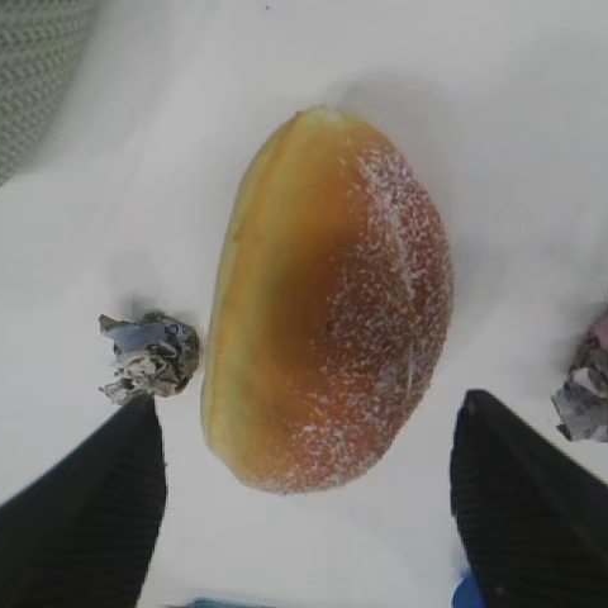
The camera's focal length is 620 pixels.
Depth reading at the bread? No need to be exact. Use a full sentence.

The distance from the camera to the bread is 140 mm.

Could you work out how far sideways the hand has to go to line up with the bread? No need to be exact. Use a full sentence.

The TCP must translate sideways to align with the bread, by 6 mm to the right.

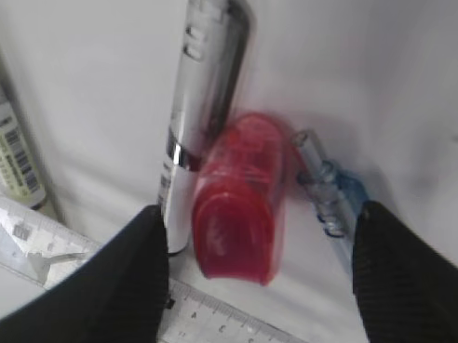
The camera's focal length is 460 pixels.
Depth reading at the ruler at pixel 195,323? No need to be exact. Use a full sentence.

The distance from the camera to the ruler at pixel 195,323 is 149 mm.

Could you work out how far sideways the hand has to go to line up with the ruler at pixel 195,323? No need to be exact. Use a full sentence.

The TCP must translate sideways to align with the ruler at pixel 195,323, by 20 mm to the left.

